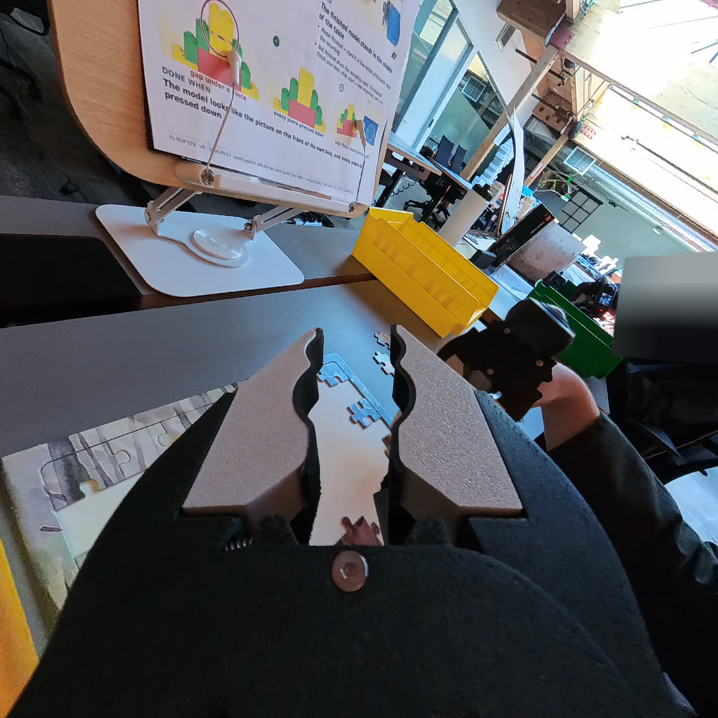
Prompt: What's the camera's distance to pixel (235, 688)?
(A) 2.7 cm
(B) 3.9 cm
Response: (B) 3.9 cm

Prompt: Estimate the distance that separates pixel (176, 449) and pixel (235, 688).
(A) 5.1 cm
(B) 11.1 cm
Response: (A) 5.1 cm

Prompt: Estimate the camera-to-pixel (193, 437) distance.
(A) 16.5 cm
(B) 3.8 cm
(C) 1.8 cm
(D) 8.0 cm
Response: (D) 8.0 cm

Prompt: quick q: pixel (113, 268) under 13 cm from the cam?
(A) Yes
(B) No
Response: (B) No

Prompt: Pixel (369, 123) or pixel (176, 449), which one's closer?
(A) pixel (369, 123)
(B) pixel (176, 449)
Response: (B) pixel (176, 449)

